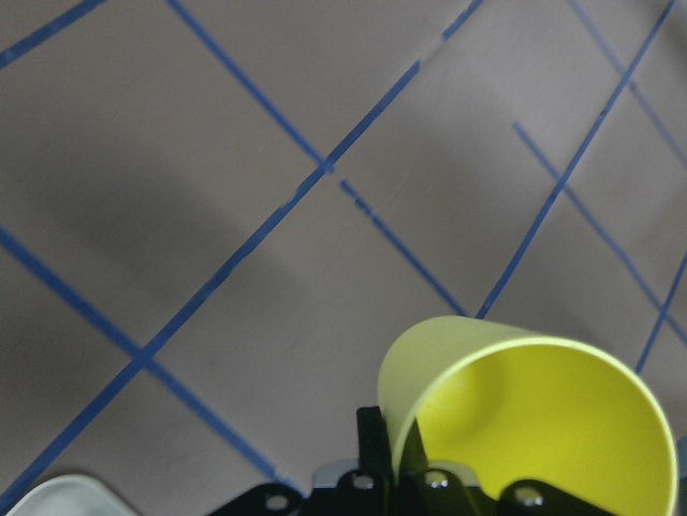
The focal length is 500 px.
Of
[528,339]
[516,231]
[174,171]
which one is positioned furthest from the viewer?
[516,231]

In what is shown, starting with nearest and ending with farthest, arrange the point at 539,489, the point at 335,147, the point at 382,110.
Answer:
the point at 539,489, the point at 335,147, the point at 382,110

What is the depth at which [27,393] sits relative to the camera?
0.358 m

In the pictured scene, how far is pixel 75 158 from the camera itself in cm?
40.0

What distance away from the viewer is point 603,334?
638 mm

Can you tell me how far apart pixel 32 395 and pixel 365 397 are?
0.274 meters

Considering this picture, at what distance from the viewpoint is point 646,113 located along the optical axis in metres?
0.768

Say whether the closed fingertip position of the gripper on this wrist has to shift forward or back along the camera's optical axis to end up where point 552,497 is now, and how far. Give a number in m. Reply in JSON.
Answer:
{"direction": "back", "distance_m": 0.056}

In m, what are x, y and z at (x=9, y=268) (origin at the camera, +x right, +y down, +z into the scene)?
(-0.249, 0.006, 0.367)

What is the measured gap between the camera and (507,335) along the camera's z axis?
142 millimetres

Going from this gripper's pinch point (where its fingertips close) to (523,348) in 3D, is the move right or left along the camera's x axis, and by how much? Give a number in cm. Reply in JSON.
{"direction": "right", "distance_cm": 5.1}

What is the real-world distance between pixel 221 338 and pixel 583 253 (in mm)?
477

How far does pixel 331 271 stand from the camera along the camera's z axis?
1.586 feet

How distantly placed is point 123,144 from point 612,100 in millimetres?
673

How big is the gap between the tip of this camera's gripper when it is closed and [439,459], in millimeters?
38

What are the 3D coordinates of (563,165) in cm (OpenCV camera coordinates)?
(28.7, -12.6, 66.0)

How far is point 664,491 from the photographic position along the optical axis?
134mm

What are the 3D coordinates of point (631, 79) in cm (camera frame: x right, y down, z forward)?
(43.9, -27.9, 76.4)

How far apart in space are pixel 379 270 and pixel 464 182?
16.1 cm

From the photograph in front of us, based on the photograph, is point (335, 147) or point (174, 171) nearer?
point (174, 171)

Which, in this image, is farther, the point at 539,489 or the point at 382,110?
the point at 382,110

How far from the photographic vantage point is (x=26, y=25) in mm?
401

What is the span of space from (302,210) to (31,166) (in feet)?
0.737

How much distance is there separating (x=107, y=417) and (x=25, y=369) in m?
0.068

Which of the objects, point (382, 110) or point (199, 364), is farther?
point (382, 110)

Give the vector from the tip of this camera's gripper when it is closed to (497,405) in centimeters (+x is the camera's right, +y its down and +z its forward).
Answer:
(4.6, -0.1, 3.2)

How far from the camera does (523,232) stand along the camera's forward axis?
60.7cm
